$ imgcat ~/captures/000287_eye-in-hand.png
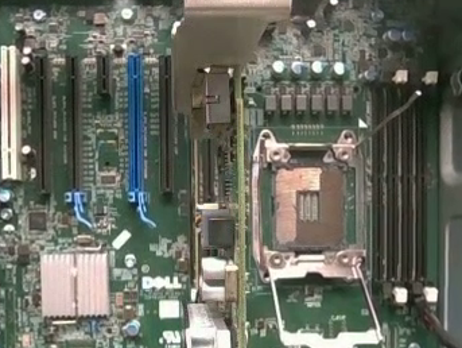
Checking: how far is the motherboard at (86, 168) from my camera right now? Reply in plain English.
Depth: 0.351 meters.
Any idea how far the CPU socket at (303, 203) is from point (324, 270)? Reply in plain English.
They're about 0.047 meters apart.
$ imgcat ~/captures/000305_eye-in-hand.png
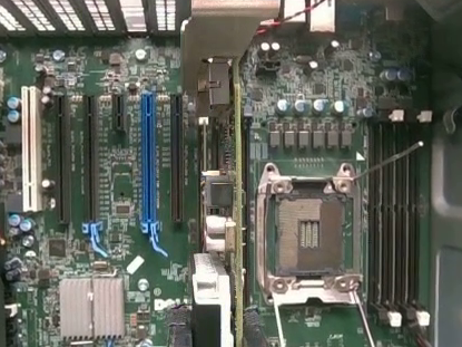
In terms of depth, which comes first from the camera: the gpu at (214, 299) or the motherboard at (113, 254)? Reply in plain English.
The gpu, it seems.
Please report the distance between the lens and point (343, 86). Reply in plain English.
It's 0.331 meters away.
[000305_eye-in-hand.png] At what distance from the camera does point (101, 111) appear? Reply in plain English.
Somewhere near 0.308 meters.
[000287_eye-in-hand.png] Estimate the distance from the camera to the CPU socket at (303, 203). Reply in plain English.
Roughly 0.365 meters from the viewpoint.
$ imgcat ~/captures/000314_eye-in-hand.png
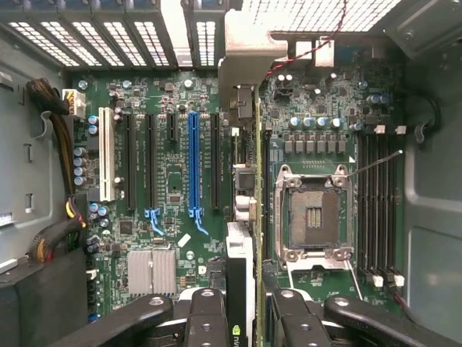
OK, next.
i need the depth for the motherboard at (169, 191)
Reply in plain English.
Depth: 0.295 meters.
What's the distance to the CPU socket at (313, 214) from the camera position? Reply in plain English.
0.301 meters from the camera.
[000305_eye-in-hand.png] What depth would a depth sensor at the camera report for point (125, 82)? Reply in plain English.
Roughly 0.311 meters.
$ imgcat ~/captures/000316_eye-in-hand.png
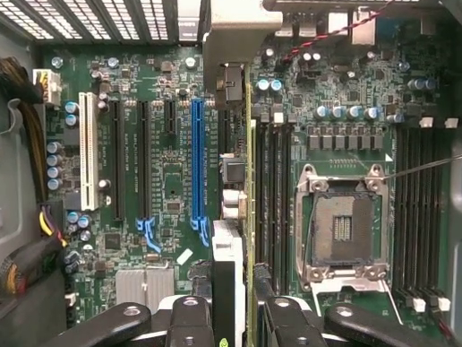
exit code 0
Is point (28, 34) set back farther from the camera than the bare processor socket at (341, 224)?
No
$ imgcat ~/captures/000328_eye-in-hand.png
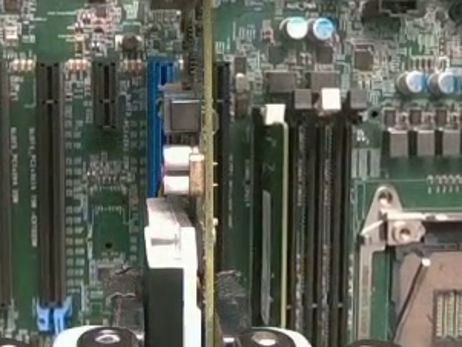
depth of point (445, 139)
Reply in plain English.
The depth is 0.244 meters.
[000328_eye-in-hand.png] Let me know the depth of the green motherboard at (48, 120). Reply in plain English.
It's about 0.212 meters away.
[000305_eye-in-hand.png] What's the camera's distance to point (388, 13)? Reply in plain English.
0.312 meters, roughly.
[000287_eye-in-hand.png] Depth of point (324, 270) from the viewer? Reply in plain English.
The depth is 0.354 meters.
